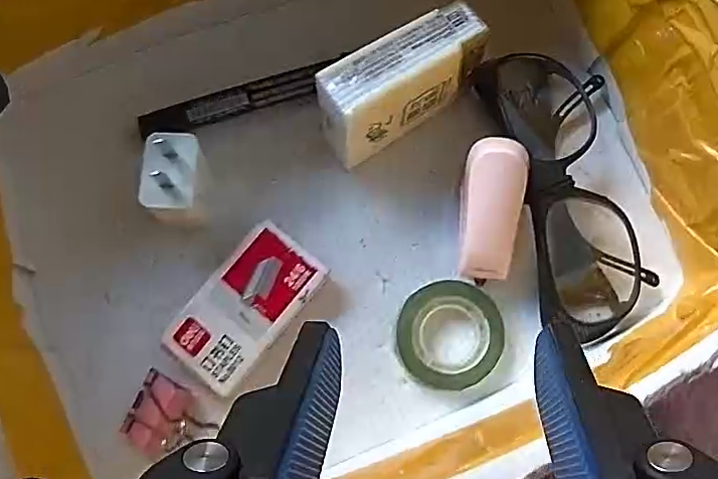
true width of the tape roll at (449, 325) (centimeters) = 4.7
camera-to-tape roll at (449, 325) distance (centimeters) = 26.8
